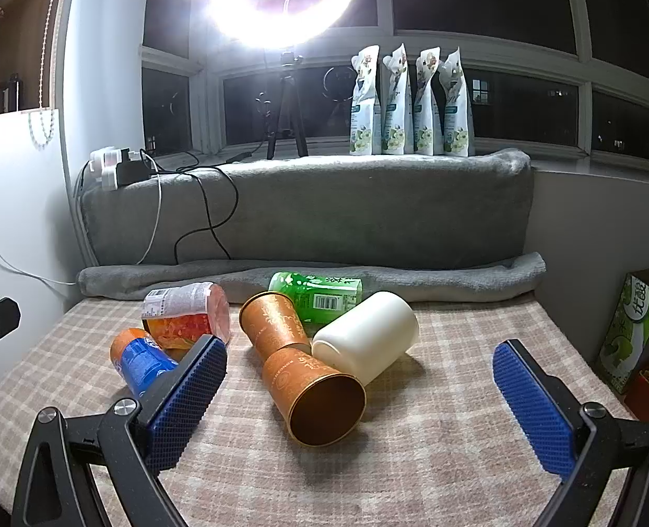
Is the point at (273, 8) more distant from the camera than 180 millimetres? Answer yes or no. Yes
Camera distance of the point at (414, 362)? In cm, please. Roughly 34.3 centimetres.
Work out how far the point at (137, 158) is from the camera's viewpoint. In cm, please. The depth is 55.2 centimetres.
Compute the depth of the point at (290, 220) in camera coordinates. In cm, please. The camera is 48.8 centimetres from the point at (290, 220).
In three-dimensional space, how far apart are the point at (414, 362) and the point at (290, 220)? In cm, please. About 27.5 centimetres apart.
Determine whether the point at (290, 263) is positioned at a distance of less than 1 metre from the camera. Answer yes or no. Yes
